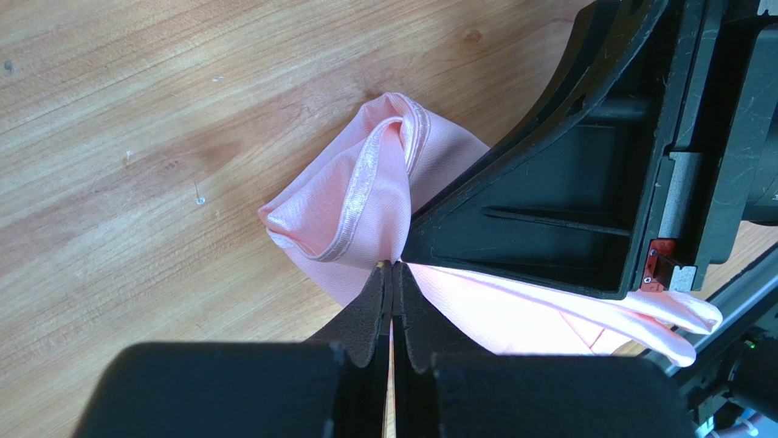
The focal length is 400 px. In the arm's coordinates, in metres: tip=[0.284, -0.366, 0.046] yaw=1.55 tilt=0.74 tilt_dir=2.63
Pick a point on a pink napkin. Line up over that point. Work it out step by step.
Pink napkin: at (336, 218)
Going straight down, the gripper lands at: (362, 247)
Offset right in the picture ≈ -0.020 m
Offset up in the picture ≈ 0.023 m
Picture right, in the arm's axes = (cos(yaw), sin(yaw)) = (cos(1.55), sin(1.55)) = (0.021, 1.000)
Picture up, in the arm's axes = (-sin(yaw), cos(yaw)) = (-1.000, 0.021)
Move = offset right × picture right + offset up × picture up = -0.020 × (0.021, 1.000) + 0.023 × (-1.000, 0.021) = (-0.023, -0.020) m
New position = tip + move = (0.284, -0.366) + (-0.023, -0.020) = (0.261, -0.386) m
Length of the move = √((-0.023)² + (-0.020)²) = 0.030 m
Lined up before the move (within 0.02 m)? 0.030 ≥ 0.02, so no
